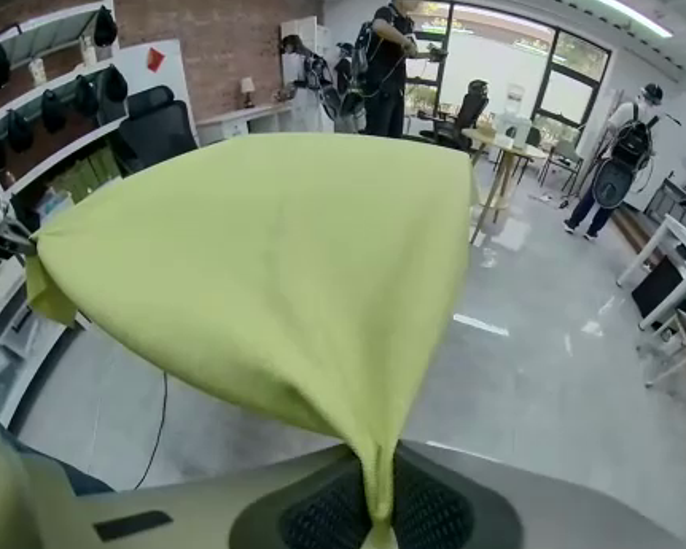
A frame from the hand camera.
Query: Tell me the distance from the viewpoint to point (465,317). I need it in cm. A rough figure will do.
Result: approx. 151 centimetres
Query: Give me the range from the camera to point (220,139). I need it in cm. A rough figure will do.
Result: approx. 289 centimetres
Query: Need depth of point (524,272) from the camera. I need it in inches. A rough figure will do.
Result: approx. 74 inches
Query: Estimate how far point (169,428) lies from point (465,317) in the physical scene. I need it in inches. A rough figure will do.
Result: approx. 76 inches
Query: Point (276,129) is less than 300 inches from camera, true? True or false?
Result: true
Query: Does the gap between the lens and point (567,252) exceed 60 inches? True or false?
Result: true
